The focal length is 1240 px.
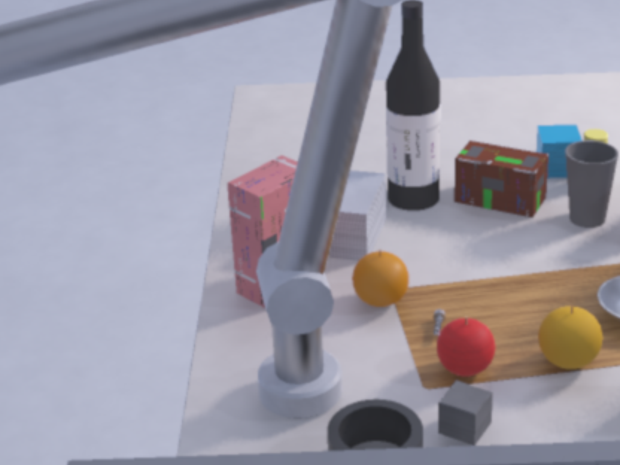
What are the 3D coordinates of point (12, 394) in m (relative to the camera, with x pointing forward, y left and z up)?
(2.860, 0.674, -0.366)

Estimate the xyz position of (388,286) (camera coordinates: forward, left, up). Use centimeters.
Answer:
(153.0, -9.6, -6.7)

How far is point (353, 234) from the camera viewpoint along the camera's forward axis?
164.7 cm

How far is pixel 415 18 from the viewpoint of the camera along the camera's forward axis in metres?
1.65

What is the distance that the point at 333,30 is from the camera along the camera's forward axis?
1.20m

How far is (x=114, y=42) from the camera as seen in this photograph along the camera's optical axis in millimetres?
1161

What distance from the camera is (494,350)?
1.42 m

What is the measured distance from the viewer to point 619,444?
2.873ft

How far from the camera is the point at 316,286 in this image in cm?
131.2

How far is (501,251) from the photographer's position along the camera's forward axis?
167.0cm

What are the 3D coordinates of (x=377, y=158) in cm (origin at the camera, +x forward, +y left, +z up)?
(191.7, -10.5, 11.4)

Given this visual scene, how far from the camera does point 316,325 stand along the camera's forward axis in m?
1.34
